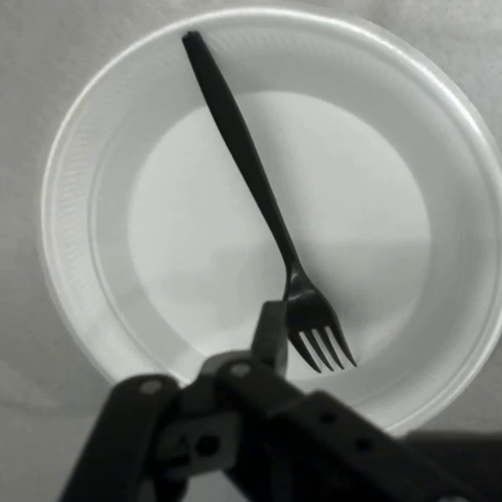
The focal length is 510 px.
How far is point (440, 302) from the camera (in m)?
0.249
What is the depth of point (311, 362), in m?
0.271
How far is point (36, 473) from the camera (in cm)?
33.4
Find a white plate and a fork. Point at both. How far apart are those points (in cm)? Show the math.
White plate: pixel (355, 182), depth ≈ 24.0 cm
Fork: pixel (257, 178), depth ≈ 22.9 cm
Difference in the image plane ≈ 4.5 cm
Depth difference = 24.0 − 22.9 = 1.1 cm
Distance = √(difference in the image plane² + depth difference²) = √(4.5² + 1.1²) = 4.6 cm
